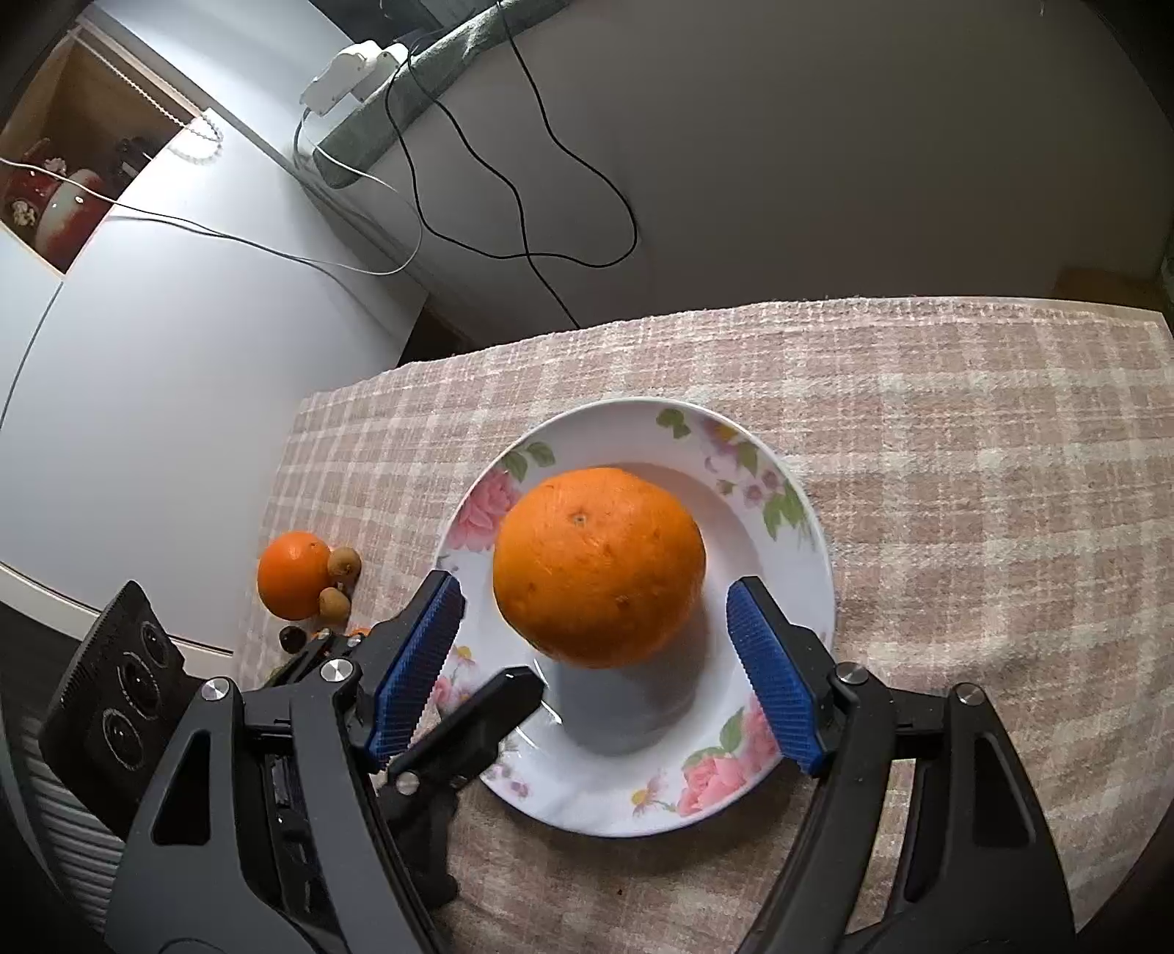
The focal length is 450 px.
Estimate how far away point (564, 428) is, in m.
0.208
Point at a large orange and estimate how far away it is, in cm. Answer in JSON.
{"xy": [596, 558], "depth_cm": 13.6}
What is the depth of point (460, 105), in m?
0.347
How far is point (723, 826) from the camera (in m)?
0.129
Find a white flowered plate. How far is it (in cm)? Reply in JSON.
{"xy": [650, 746], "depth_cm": 15.0}
